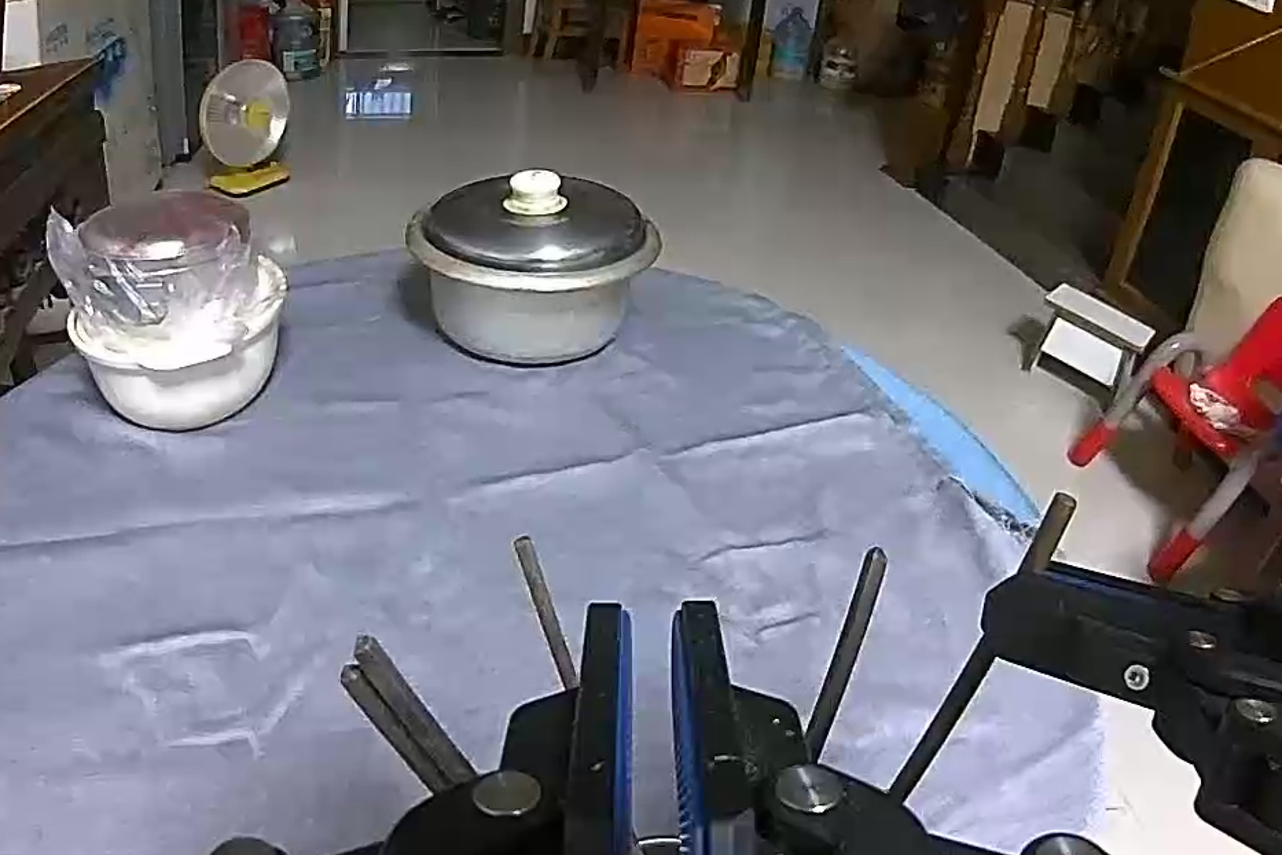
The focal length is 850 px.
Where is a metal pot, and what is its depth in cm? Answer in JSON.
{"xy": [535, 257], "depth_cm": 65.8}
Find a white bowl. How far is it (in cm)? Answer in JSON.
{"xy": [198, 393], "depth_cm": 56.2}
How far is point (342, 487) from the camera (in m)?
0.562
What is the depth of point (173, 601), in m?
0.454
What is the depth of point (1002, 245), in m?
2.802
